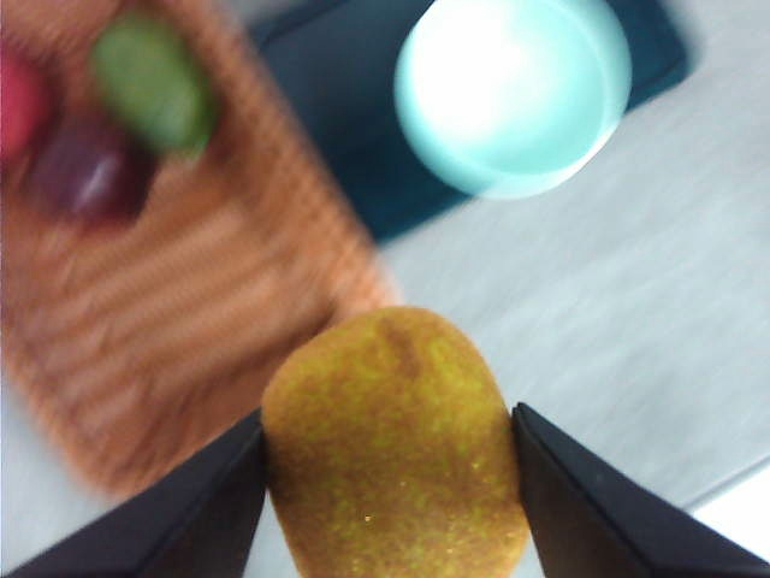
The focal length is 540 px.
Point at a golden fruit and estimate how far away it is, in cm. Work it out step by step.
Pixel: (391, 452)
Edges: (270, 463), (512, 435)
Apparent size = √((512 − 270)² + (463 − 435)²) = 244 px
Real size ≈ 4.9 cm
Depth = focal length × real size ÷ apparent size = 540 × 4.9 ÷ 244 = 10.8 cm
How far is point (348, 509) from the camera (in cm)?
10.3
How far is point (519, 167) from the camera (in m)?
0.328
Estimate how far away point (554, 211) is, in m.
0.366
